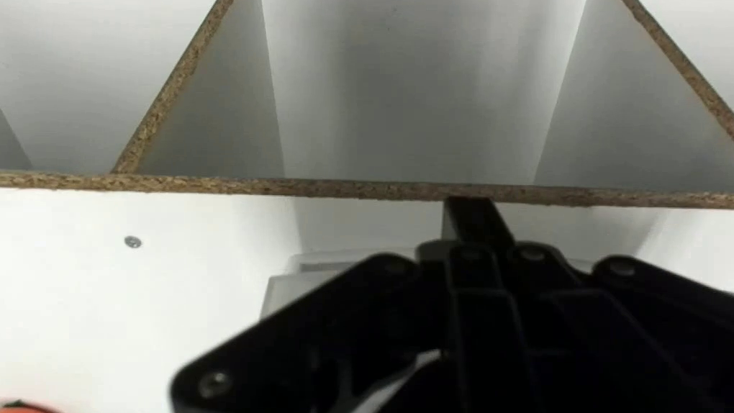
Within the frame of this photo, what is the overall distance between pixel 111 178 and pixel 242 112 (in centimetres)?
19.7

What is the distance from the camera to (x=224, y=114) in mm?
378

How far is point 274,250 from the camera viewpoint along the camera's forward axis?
0.846 feet

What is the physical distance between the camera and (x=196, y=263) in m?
0.266

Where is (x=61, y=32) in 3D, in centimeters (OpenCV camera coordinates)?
(-29.5, -16.9, 51.3)

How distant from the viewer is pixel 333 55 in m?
0.514

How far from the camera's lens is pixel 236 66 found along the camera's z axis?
406 millimetres

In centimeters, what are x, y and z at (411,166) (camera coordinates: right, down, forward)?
(5.0, -4.6, 60.2)

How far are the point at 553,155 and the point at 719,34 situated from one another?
0.176 m

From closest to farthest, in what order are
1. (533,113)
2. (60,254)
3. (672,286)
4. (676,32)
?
(672,286) < (60,254) < (676,32) < (533,113)

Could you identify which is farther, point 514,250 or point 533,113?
point 533,113

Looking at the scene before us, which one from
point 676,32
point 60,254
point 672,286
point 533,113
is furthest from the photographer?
point 533,113

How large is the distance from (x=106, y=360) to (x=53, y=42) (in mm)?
350

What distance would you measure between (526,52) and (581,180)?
0.446 feet

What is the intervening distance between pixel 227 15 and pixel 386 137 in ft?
0.782

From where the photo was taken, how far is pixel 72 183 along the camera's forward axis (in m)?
0.238

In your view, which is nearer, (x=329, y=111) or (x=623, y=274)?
(x=623, y=274)

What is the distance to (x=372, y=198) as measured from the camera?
232 millimetres

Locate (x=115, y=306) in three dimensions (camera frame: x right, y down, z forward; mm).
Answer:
(-140, 56, 295)

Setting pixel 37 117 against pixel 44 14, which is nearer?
pixel 44 14

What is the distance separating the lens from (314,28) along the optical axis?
19.53 inches

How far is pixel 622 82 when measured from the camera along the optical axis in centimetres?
37.7

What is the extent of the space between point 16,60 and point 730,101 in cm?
71.3
